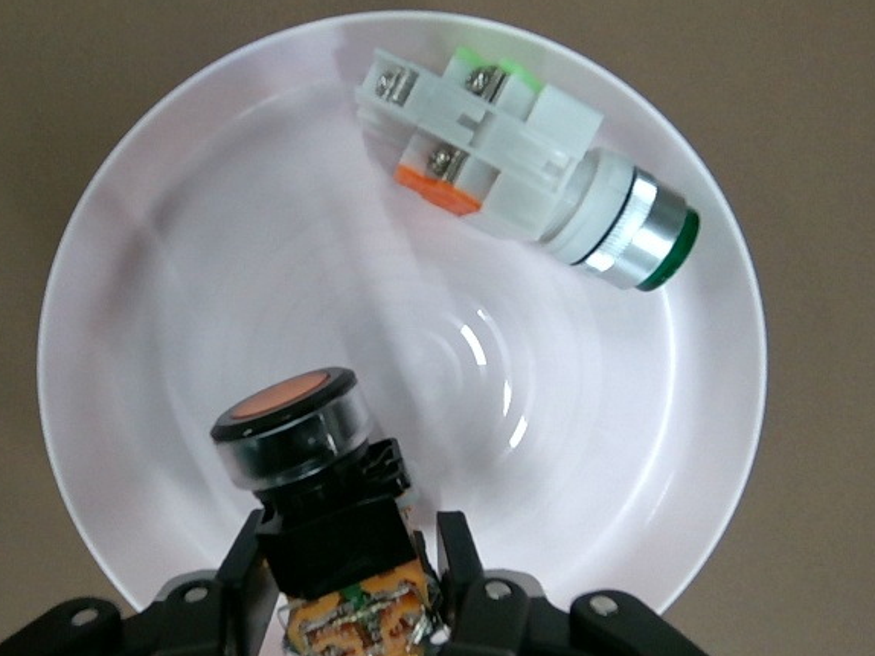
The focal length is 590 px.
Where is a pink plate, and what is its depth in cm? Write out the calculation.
Position in the image: (180, 261)
Endpoints: (43, 308), (763, 312)
Apparent span = sqrt((763 - 43)^2 + (312 - 308)^2) = 720 px
Real span ≈ 17.7 cm
Distance = focal length * real span / apparent span = 590 * 17.7 / 720 = 14.5 cm
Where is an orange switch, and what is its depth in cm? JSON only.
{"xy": [305, 467], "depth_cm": 12.4}
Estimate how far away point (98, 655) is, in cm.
10.2
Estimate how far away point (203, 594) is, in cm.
11.4
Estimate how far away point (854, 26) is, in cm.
15.4
